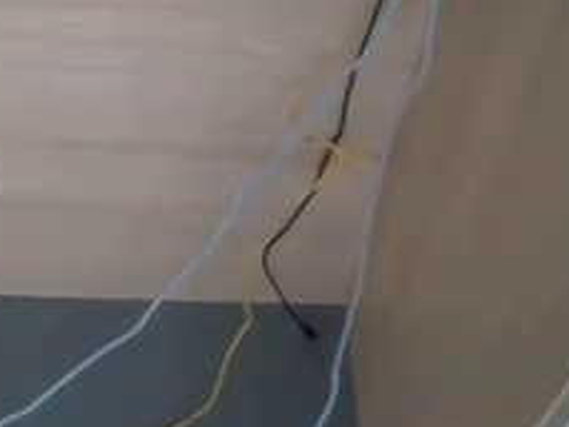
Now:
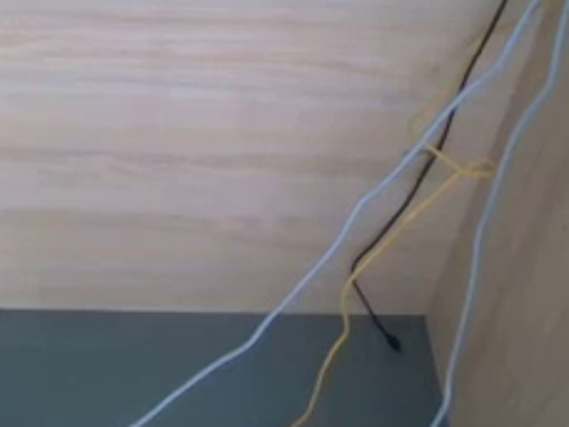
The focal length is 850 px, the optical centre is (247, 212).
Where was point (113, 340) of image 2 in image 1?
[26, 325]
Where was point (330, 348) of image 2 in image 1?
[235, 336]
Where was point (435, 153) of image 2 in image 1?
[326, 141]
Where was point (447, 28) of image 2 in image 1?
[333, 13]
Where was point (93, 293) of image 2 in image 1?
[7, 277]
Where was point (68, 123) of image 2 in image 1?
out of view
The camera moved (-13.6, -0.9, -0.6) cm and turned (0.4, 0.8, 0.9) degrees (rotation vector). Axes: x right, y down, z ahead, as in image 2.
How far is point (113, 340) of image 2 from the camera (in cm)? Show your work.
Same point in image 1: (26, 325)
Lens distortion: small
With the camera's turn undone = (26, 325) rotated by (-0.4, -0.8, -0.9) degrees = (15, 335)
Parallax in x = 15 - 113 = -98 px
Pixels from centre = 15 - 247 = -232 px
Depth = (focal length · move right - pixels from centre · move ahead) / parallax = (850 · (-13.6) - (-232) · (-0.6)) / (-98) = (-11560 - 139.2) / (-98) = -11699.2 / (-98) = 119.4 cm
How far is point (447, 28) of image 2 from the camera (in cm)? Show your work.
Same point in image 1: (333, 13)
Lens distortion: small
With the camera's turn undone = (333, 13) rotated by (-0.4, -0.8, -0.9) degrees = (318, 18)
Parallax in x = 318 - 447 = -129 px
Pixels from centre = 318 - 247 = 71 px
Depth = (focal length · move right - pixels from centre · move ahead) / parallax = (850 · (-13.6) - 71 · (-0.6)) / (-129) = (-11560 - (-42.6)) / (-129) = -11517.4 / (-129) = 89.3 cm
